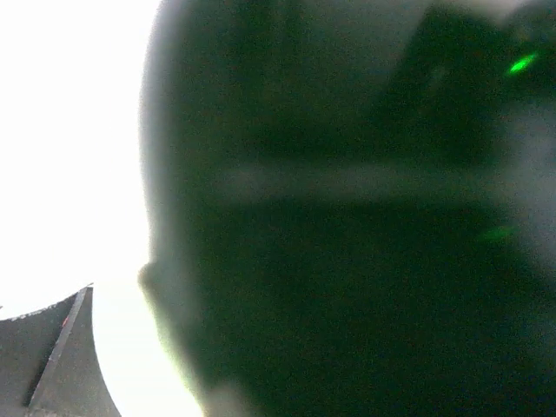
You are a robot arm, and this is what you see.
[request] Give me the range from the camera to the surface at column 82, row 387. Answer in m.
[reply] Approx. 0.087 metres
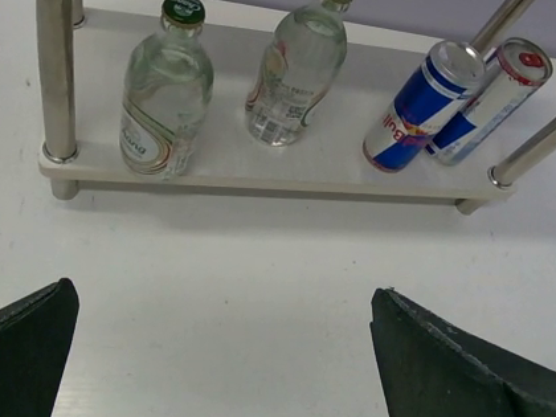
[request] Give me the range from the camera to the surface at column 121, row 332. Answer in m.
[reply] Approx. 0.443 metres
